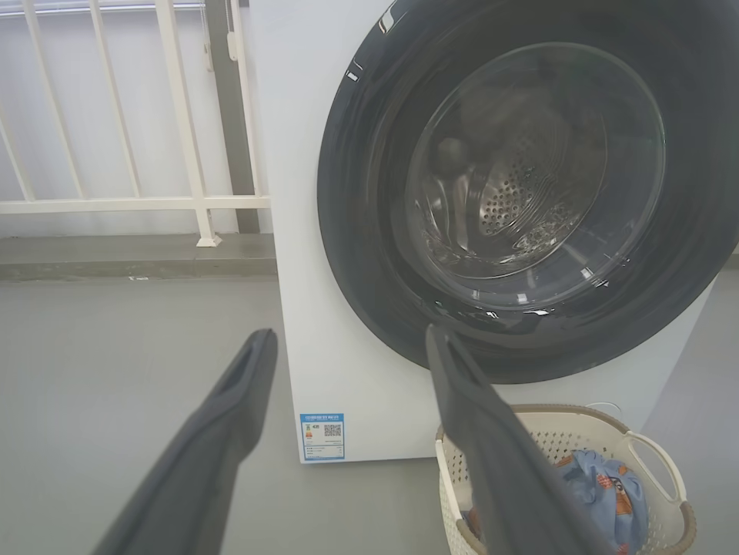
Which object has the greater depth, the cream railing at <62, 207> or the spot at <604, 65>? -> The cream railing at <62, 207> is further away.
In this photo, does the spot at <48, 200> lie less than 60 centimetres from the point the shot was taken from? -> nope
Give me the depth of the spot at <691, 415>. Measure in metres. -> Looks like 0.732 metres.
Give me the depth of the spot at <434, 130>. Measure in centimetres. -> Maybe 39.9 centimetres.
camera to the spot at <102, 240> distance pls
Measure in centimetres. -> Roughly 125.6 centimetres.
